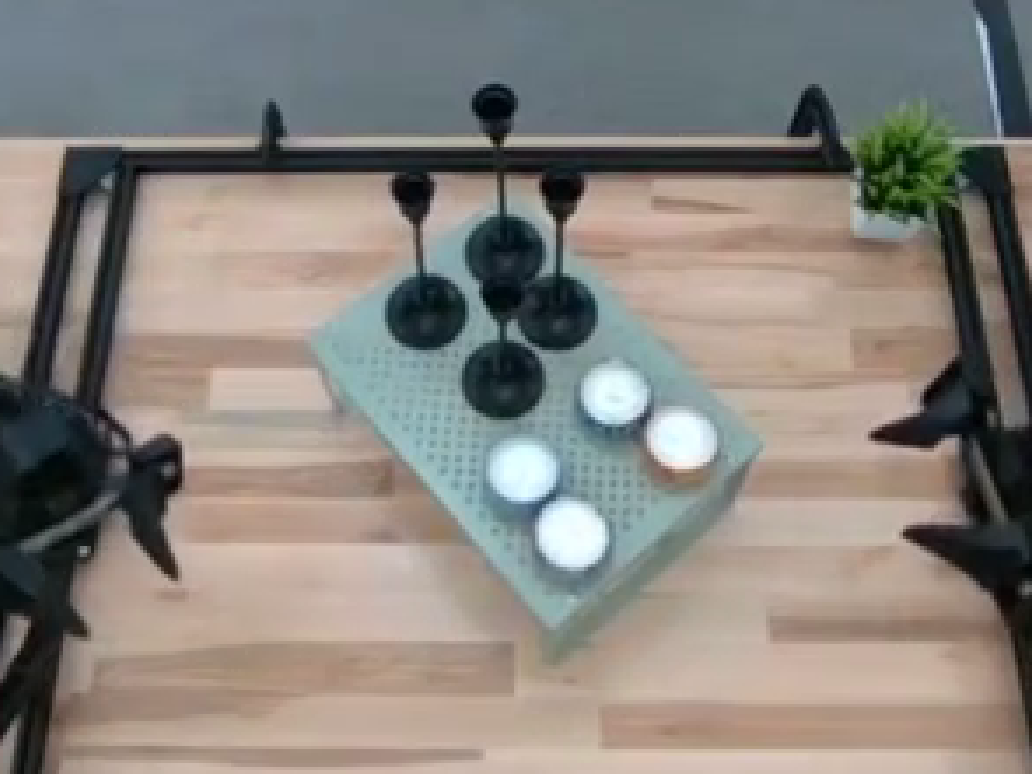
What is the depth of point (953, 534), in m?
0.75
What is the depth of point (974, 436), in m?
0.82
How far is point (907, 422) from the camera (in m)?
0.80
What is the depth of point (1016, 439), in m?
0.80
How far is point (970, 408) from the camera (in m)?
0.80
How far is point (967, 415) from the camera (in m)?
0.81
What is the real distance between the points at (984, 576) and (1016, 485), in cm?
6.7
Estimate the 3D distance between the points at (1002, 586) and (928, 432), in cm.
11.6
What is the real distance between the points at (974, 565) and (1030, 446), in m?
0.10
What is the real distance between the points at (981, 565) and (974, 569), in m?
0.006
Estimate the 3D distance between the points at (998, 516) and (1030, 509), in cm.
2.1
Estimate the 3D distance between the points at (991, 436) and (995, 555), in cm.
8.9
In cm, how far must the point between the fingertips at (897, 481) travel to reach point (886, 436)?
3.8
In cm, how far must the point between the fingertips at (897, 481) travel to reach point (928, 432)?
6.0
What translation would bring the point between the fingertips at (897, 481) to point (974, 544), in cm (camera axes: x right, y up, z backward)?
4.5, -4.0, 2.1
